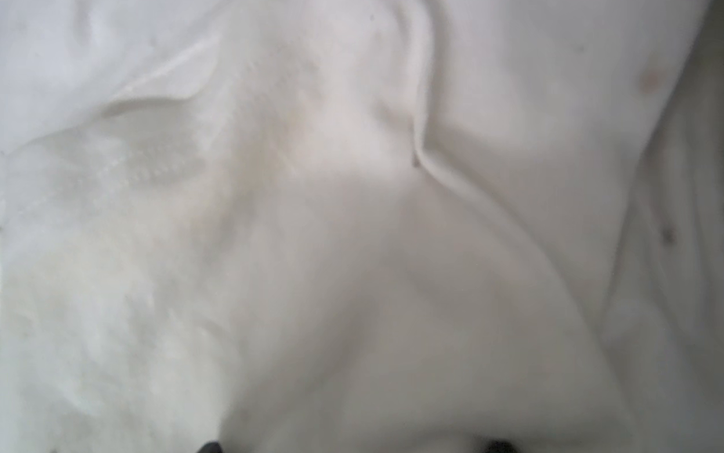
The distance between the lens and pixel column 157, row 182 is 9.8 centimetres.
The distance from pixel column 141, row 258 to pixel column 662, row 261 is 12.0 centimetres.
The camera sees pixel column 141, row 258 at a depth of 9.6 centimetres.
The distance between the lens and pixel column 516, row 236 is 8.6 centimetres.
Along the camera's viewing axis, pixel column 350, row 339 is 9.2 centimetres out.
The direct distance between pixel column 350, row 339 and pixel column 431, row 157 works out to 4.4 centimetres.
